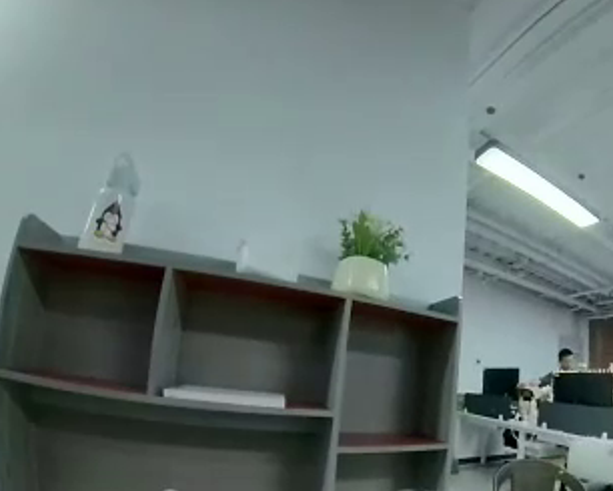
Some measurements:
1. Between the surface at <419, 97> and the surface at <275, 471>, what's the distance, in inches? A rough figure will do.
43 in
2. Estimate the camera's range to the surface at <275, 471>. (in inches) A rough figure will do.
20 in
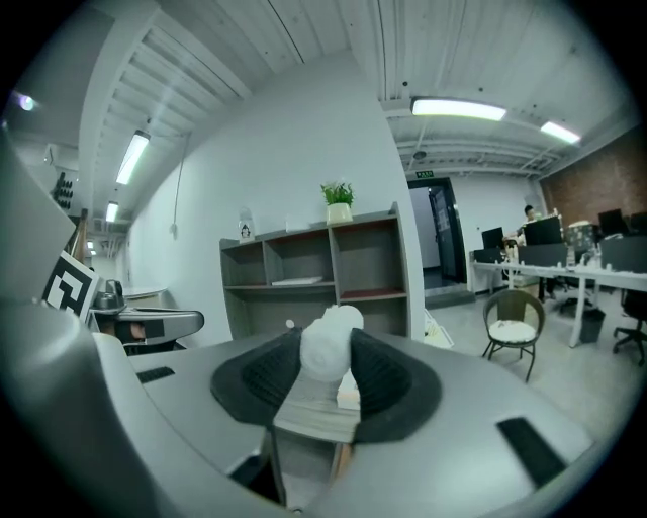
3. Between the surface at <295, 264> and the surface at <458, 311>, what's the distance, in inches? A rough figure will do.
111 in
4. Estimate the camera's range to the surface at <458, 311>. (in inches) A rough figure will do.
78 in
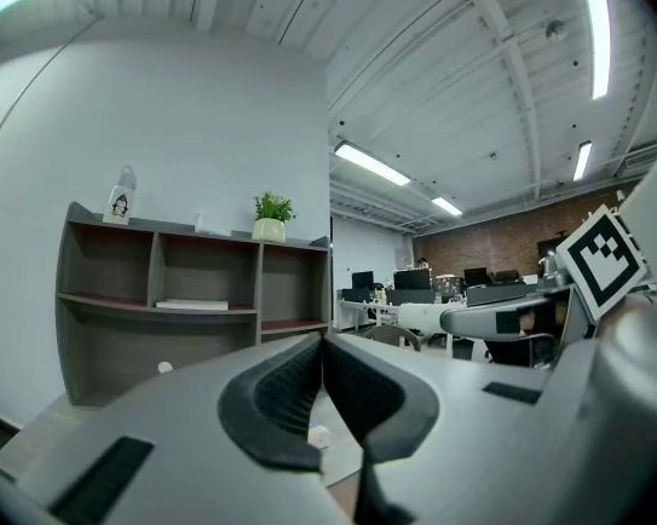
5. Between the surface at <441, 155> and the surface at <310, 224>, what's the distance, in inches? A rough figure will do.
98 in
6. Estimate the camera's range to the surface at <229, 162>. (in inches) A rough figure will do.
23 in
